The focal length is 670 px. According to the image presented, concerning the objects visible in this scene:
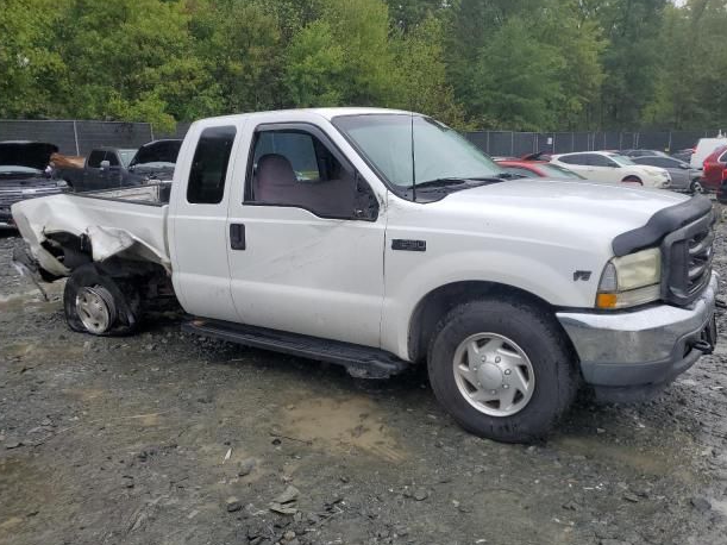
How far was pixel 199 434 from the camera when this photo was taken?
164 inches

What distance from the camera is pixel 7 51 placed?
794 inches

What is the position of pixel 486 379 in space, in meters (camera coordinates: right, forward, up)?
(0.69, 3.79, -0.60)

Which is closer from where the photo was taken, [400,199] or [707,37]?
[400,199]

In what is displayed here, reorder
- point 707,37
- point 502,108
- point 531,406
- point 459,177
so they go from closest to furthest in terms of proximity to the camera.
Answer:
point 531,406 → point 459,177 → point 502,108 → point 707,37

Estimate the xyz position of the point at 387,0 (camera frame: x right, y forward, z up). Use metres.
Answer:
(1.67, 47.27, 19.09)

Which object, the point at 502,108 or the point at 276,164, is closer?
the point at 276,164

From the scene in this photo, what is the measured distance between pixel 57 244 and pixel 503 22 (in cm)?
4391

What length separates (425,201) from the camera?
398 cm

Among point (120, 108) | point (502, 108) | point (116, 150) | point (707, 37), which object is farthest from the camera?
point (707, 37)

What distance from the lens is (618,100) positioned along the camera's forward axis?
57255 millimetres

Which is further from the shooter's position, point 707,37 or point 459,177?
point 707,37

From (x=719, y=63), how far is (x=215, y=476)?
181 ft

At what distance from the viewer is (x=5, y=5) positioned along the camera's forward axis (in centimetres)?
2063

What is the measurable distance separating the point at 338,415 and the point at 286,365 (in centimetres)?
106

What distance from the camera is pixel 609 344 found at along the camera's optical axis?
3.39 m

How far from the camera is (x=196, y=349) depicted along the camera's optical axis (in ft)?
19.2

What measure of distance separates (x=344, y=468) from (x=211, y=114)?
26.5m

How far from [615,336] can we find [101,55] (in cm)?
2394

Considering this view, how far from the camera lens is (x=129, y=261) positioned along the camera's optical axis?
5814 millimetres

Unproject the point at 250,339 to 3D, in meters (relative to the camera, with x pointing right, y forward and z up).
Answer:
(-0.80, 4.79, -0.48)

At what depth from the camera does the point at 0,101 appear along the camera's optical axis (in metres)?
23.0

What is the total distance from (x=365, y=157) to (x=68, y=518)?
2559 mm
